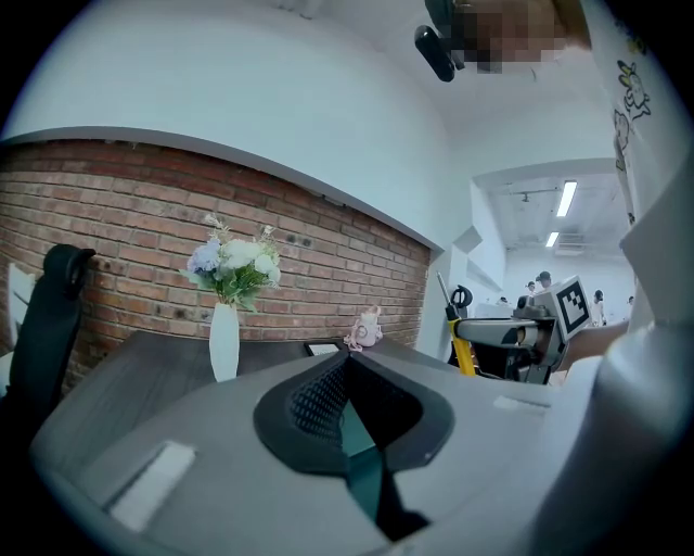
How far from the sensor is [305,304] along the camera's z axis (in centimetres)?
71.6

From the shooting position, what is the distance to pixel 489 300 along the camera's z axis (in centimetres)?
196.4

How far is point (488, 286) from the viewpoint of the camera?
2.760 meters

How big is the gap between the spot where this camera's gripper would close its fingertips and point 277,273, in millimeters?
347

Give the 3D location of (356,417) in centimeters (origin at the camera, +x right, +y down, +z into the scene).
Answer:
(1.6, 26.3, 24.9)

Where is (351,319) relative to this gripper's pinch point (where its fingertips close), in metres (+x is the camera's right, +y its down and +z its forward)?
(0.015, 0.184, 0.764)

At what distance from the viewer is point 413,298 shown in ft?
3.958

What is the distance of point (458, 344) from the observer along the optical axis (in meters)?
0.191

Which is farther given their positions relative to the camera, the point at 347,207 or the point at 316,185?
the point at 347,207

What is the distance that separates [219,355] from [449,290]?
1396 millimetres

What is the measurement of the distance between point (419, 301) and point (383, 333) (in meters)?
0.449

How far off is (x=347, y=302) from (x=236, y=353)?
1.886 ft

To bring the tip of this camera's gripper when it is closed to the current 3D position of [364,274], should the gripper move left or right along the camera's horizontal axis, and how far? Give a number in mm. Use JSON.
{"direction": "right", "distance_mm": 88}

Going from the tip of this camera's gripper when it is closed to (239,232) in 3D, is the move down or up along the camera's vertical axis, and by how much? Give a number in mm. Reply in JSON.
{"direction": "up", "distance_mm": 216}

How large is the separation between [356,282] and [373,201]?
0.421 meters

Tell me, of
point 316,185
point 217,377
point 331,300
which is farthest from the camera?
point 331,300

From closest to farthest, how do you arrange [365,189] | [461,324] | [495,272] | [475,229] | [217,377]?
[461,324] → [217,377] → [365,189] → [475,229] → [495,272]

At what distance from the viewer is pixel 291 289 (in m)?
0.676

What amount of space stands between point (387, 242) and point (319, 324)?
0.626m

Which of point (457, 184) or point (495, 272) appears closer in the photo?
point (457, 184)

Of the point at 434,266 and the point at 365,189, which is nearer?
the point at 365,189

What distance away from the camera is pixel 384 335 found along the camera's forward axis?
1038mm

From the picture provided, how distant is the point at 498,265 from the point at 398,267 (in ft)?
11.500

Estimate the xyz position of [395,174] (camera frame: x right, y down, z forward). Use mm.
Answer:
(262, -561, 799)

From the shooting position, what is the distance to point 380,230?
945 millimetres

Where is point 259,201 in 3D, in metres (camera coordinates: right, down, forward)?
(-0.347, -0.296, 0.570)

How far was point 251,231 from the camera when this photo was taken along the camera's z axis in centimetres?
56.6
